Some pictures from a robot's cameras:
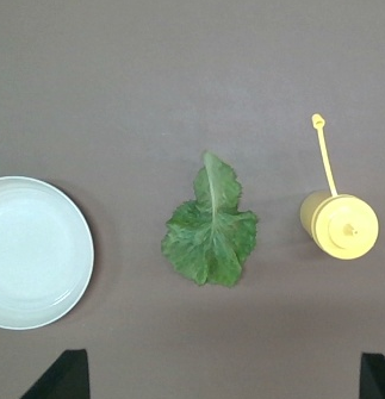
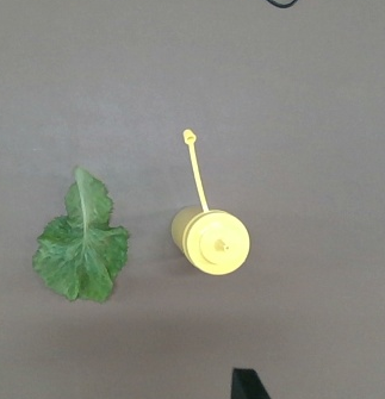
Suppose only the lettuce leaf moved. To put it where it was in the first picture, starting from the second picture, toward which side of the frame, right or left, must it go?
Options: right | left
right
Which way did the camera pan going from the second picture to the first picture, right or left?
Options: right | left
left
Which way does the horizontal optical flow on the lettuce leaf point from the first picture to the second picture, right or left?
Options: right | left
left
